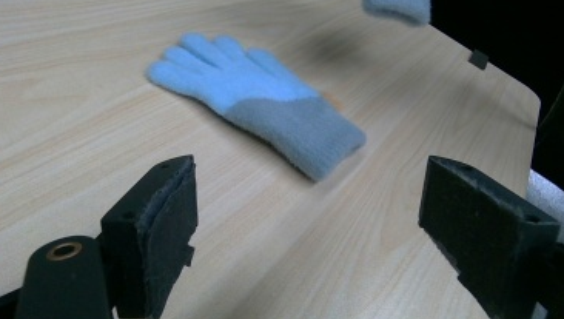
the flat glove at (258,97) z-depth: 200 millimeters.
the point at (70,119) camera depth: 162 millimeters.
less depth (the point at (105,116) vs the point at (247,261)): The point at (247,261).
